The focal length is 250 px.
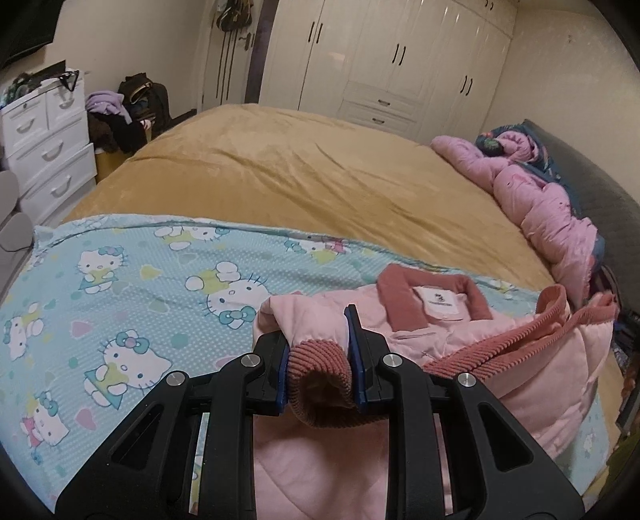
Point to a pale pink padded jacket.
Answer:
(436,328)

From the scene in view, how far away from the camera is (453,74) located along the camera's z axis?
5.629 ft

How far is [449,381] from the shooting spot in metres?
0.066

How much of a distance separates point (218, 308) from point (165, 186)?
355 mm

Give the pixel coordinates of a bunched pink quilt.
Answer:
(541, 208)

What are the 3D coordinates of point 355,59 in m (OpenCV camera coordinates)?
(0.333, -1.799, 1.733)

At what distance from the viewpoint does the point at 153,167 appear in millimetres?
519

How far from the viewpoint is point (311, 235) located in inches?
17.67

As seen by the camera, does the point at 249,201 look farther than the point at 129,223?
Yes

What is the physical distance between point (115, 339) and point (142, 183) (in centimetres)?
39.9

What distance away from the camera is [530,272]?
595 millimetres

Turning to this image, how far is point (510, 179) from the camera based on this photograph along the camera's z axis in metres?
0.899

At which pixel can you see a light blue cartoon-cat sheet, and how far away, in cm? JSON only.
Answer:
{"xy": [133, 288], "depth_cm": 27.9}

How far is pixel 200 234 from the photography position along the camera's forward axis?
39.3 cm

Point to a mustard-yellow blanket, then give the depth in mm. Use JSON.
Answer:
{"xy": [311, 171], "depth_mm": 669}

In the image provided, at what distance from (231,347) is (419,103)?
8.627 ft

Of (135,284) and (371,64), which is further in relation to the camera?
(371,64)

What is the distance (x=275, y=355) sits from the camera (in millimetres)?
83

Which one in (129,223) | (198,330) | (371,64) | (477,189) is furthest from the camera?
(371,64)

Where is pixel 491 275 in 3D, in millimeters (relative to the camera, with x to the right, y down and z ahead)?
(433, 51, 511)

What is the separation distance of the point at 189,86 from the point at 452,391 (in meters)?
3.347
